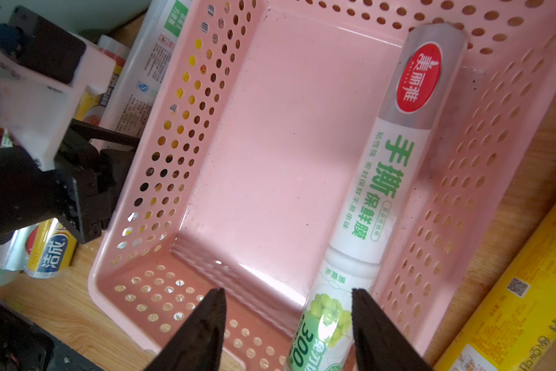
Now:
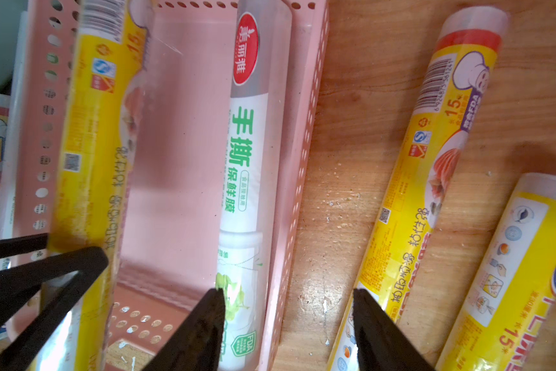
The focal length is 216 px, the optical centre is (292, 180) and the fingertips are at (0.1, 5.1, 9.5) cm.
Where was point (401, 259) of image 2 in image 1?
[536, 341]
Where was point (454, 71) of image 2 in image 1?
out of view
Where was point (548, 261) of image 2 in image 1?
out of view
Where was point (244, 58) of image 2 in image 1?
[419, 88]
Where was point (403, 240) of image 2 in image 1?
[543, 323]
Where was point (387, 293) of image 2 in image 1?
[510, 370]
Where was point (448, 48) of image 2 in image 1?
out of view
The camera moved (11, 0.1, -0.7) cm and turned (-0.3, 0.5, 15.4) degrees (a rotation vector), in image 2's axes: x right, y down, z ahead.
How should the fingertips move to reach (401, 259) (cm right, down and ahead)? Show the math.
Same point in image 1: (536, 341)
Lens distortion: small
Without the rotation = (536, 341) rotated by (0.3, -0.5, -15.4) degrees = (564, 268)
Disparity in x = 564 − 401 = 163 px
Pixels from centre = 564 − 292 = 272 px
Depth = (focal length × move right − pixels from centre × move ahead) / disparity = (216 × 11 − 272 × (-0.7)) / 163 = (2376 − (-190.4)) / 163 = 2566.4 / 163 = 15.7 cm
Right of the camera ≈ 7.9 cm
Down from the camera ≈ 5.5 cm
Offset = (right, down, depth) − fingertips = (7.9, 5.5, 15.7) − (0.1, 5.1, 9.5) = (7.8, 0.4, 6.2) cm
Between the fingers? no
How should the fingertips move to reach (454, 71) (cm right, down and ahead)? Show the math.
Same point in image 1: out of view, so can't triangulate
Depth by eye ≈ 15.1 cm
Right of the camera ≈ 11.3 cm
Down from the camera ≈ -7.1 cm
Offset = (right, down, depth) − fingertips = (11.3, -7.1, 15.1) − (0.1, 5.1, 9.5) = (11.2, -12.2, 5.6) cm
Between the fingers? no
